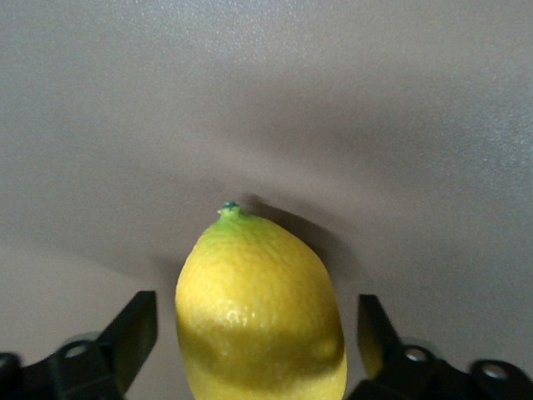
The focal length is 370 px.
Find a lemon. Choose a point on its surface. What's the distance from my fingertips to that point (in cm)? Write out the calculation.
Where the fingertips would meet: at (257, 314), depth ≈ 16.4 cm
Lemon: at (260, 327), depth ≈ 11.2 cm
Ahead = object depth − fingertip depth = 11.2 − 16.4 = -5.2 cm
Right of the fingertips ≈ 0.4 cm
Down from the fingertips ≈ -1.6 cm
Distance = √(ahead² + right² + down²) = √((-5.2)² + 0.4² + (-1.6)²) = 5.5 cm
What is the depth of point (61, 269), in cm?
18.0
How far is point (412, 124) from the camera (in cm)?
14.7
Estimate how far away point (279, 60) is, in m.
0.145
